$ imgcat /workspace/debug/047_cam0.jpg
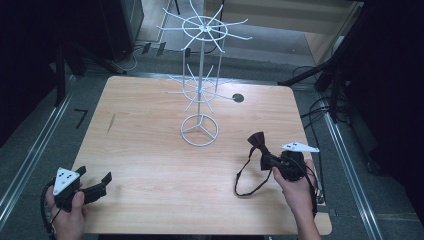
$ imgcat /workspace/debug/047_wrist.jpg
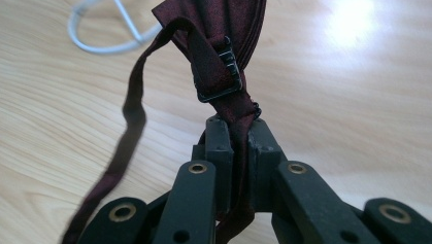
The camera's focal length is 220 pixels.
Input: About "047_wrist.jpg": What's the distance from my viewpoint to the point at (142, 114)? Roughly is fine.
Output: about 21 cm
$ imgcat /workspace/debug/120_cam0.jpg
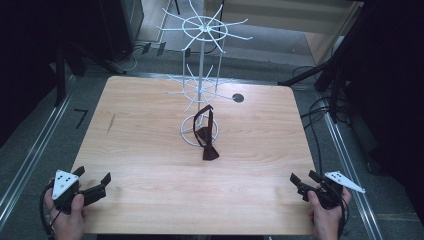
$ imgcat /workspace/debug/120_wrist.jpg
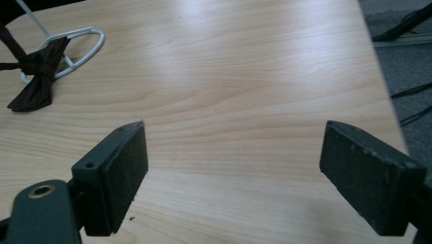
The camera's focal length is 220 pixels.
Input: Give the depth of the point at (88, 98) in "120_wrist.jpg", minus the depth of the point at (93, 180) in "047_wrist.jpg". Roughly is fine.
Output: 7 cm
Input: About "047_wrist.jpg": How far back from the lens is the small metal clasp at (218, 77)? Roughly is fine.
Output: about 9 cm
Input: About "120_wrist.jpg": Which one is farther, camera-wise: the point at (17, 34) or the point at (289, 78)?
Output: the point at (17, 34)
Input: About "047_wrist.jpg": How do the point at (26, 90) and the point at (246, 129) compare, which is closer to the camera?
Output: the point at (246, 129)
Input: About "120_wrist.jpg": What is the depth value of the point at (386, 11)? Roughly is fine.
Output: about 122 cm
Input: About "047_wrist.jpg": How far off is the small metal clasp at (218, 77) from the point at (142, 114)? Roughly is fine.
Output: about 13 cm
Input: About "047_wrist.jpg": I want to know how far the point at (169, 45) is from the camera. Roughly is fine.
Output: about 25 cm
